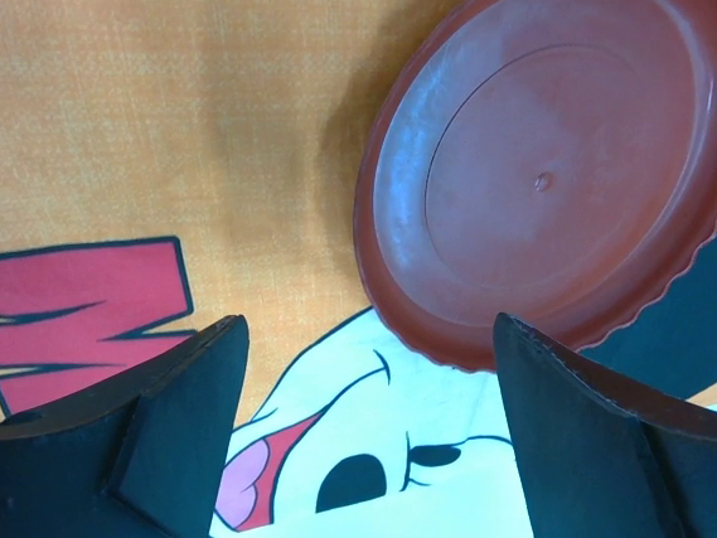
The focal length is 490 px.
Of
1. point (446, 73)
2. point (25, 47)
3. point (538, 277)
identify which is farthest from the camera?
point (538, 277)

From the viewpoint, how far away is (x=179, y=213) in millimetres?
166

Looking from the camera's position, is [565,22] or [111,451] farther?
[565,22]

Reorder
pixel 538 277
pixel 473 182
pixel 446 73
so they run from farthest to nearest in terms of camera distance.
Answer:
1. pixel 538 277
2. pixel 473 182
3. pixel 446 73

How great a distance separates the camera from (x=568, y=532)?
0.092 m

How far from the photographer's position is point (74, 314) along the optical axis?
0.174 m

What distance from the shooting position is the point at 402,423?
0.260m

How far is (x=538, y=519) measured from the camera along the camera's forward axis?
0.109 metres

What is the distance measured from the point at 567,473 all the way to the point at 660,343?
24.8 centimetres

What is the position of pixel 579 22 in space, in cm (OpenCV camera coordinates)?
(7.8, -8.8, 17.1)

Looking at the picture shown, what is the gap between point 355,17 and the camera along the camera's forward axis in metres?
0.150

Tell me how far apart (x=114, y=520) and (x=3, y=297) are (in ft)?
0.406

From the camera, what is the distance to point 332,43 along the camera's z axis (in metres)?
0.153

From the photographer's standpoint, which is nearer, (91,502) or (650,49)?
(91,502)

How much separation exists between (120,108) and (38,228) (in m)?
0.048

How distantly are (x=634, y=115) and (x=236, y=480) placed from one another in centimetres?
24.5

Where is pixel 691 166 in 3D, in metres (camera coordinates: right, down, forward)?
(0.150, -0.046, 0.216)

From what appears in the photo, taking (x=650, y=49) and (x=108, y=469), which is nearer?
(x=108, y=469)

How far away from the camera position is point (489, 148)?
18.8cm

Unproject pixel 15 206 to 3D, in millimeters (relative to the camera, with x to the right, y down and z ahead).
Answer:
(-104, -19, 150)

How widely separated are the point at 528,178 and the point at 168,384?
0.532ft

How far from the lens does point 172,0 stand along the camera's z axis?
13.5 centimetres

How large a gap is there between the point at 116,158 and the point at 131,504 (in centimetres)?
10.8
